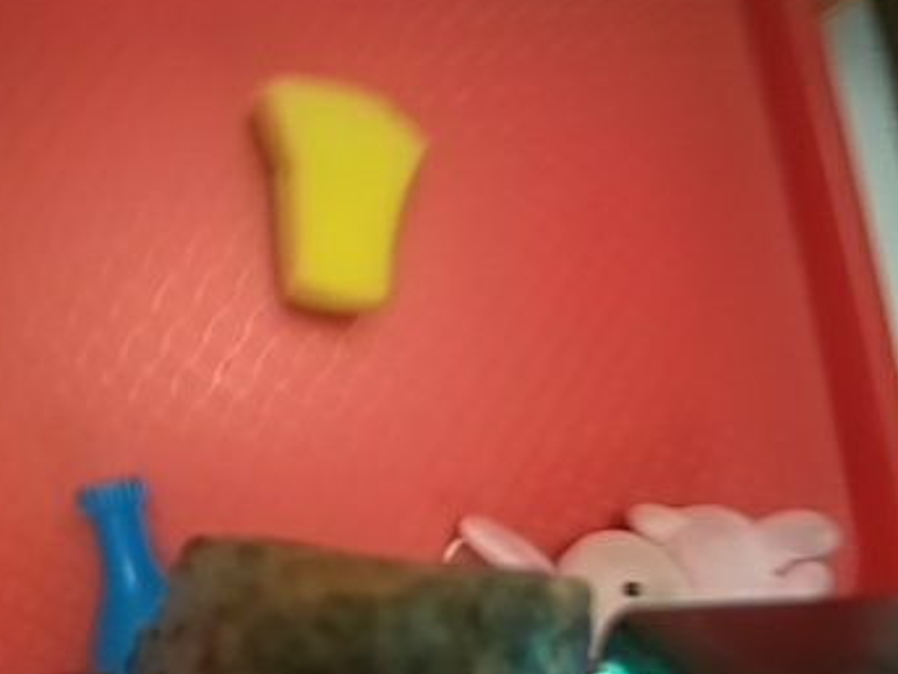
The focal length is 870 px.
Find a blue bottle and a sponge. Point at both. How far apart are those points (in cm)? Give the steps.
Blue bottle: pixel (134, 583), depth ~ 21.8 cm
Sponge: pixel (343, 147), depth ~ 23.3 cm
Gap across the image ~ 12.7 cm
Depth gap = 23.3 - 21.8 = 1.5 cm
Straight-line distance = sqrt(gap across the image**2 + depth gap**2) = sqrt(12.7**2 + 1.5**2) = 12.8 cm
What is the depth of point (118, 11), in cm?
23.6
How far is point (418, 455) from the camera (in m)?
0.250
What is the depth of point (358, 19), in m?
0.249
